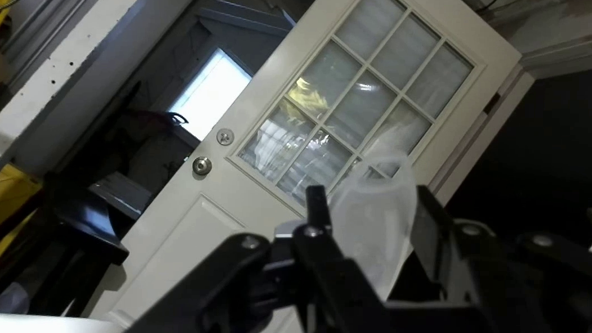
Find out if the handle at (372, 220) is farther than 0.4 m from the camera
no
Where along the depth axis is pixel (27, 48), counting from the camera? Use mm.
It's roughly 2021 mm from the lens.
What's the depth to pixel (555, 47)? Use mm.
Approximately 1640 mm.
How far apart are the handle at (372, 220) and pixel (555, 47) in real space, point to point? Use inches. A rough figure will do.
That's roughly 72 in.
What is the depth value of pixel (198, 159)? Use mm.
Pixel (198, 159) sits about 1443 mm away.
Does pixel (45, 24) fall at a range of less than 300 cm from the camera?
yes
